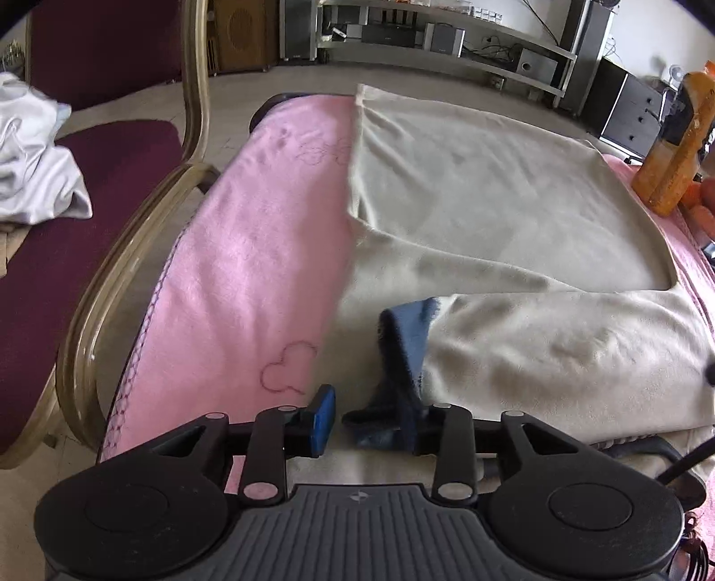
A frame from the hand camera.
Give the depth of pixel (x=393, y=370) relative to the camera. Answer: Roughly 0.145 metres.
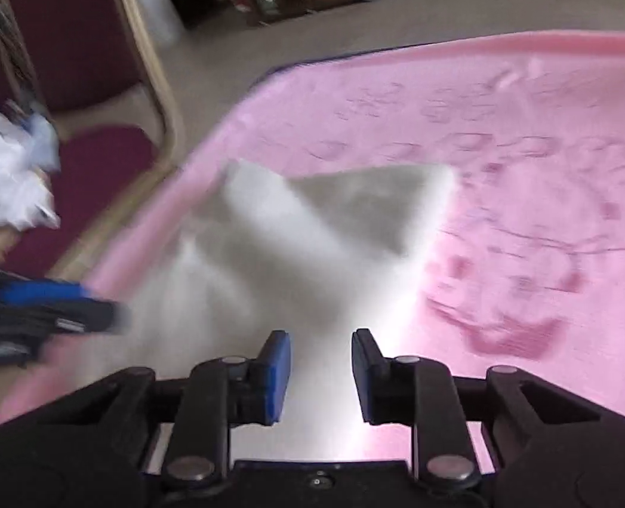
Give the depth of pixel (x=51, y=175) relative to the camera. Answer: Roughly 0.477 metres.
